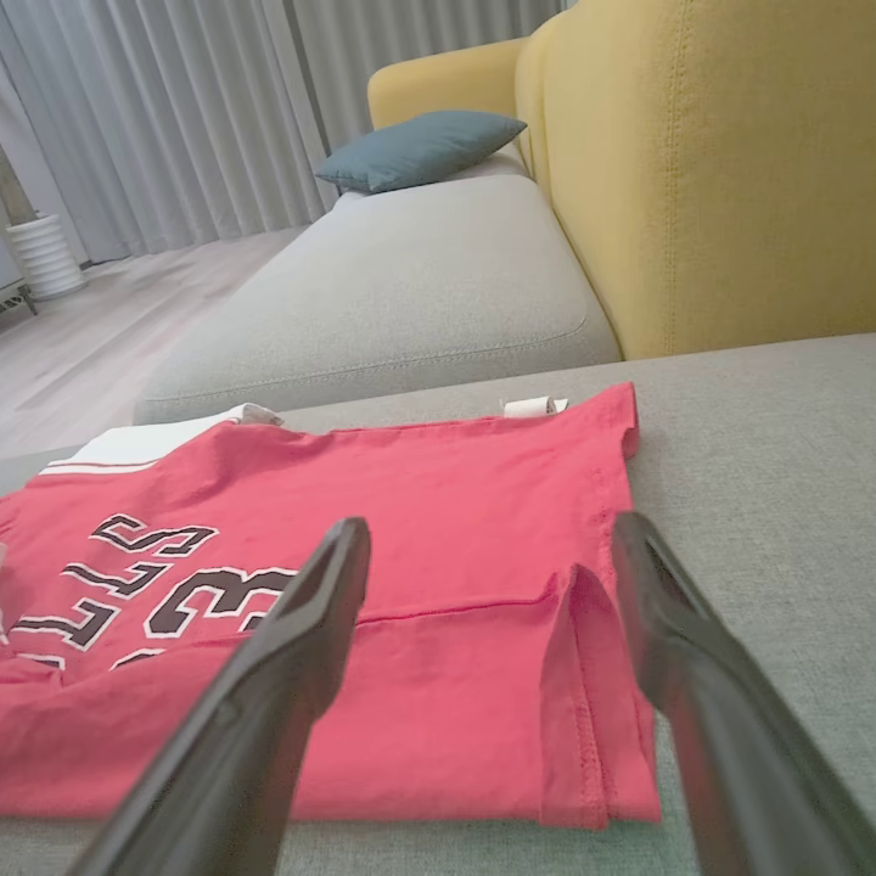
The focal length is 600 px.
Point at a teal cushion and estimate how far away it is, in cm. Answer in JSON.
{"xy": [419, 150], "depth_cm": 155.7}
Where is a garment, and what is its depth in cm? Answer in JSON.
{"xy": [127, 563], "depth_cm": 30.7}
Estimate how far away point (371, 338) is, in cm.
65.0
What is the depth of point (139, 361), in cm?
189.6
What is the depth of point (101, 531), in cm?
32.3
